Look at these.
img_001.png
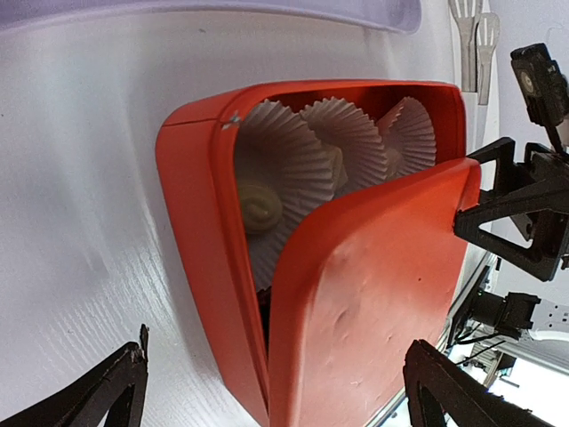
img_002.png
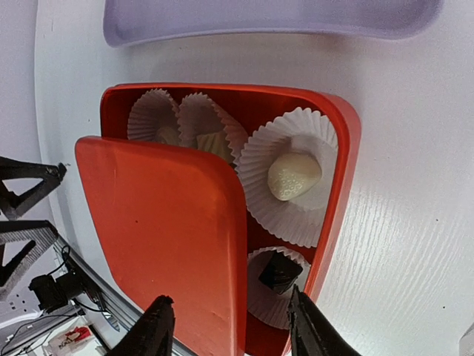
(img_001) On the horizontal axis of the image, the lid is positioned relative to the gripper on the right.
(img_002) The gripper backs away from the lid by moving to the right.
